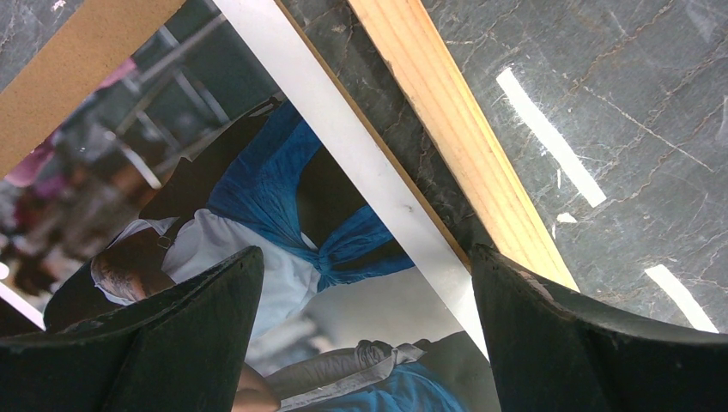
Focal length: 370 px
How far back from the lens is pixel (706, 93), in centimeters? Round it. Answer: Somewhere near 13 cm.
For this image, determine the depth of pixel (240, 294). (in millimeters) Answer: That's 121 mm.
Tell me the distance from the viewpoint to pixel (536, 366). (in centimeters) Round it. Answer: 9 cm, roughly.
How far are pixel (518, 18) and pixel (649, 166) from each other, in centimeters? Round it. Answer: I'd say 8 cm.
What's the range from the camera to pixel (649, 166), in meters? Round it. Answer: 0.14 m.
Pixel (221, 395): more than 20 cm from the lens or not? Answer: No.
